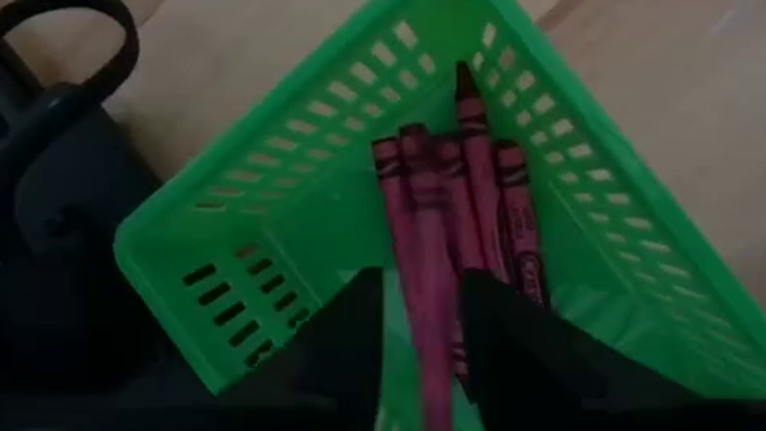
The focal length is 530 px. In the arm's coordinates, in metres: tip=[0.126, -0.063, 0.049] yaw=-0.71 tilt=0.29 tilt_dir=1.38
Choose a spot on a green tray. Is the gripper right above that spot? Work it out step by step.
Green tray: pixel (344, 214)
Spot straight below the gripper: (435, 249)
Offset right in the picture ≈ -0.032 m
Offset up in the picture ≈ 0.008 m
Picture right, in the arm's axes = (cos(yaw), sin(yaw)) = (cos(-0.71), sin(-0.71)) = (0.758, -0.652)
Picture up, in the arm's axes = (-sin(yaw), cos(yaw)) = (0.652, 0.758)
Move = offset right × picture right + offset up × picture up = -0.032 × (0.758, -0.652) + 0.008 × (0.652, 0.758) = (-0.019, 0.027) m
Target = tip + move = (0.126, -0.063) + (-0.019, 0.027) = (0.107, -0.036) m
Distance to move = √((-0.019)² + 0.027²) = 0.033 m
Lined up (within 0.02 m)? 0.033 ≥ 0.02, so no
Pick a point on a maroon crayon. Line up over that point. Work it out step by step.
Maroon crayon: pixel (426, 344)
Spot straight below the gripper: (435, 249)
Offset right in the picture ≈ -0.003 m
Offset up in the picture ≈ -0.030 m
Picture right, in the arm's axes = (cos(yaw), sin(yaw)) = (cos(-0.71), sin(-0.71)) = (0.758, -0.652)
Picture up, in the arm's axes = (-sin(yaw), cos(yaw)) = (0.652, 0.758)
Move = offset right × picture right + offset up × picture up = -0.003 × (0.758, -0.652) + (-0.030) × (0.652, 0.758) = (-0.022, -0.021) m
Target = tip + move = (0.126, -0.063) + (-0.022, -0.021) = (0.104, -0.084) m
Distance to move = √((-0.022)² + (-0.021)²) = 0.030 m
Lined up before the move (within 0.02 m)? 0.030 ≥ 0.02, so no
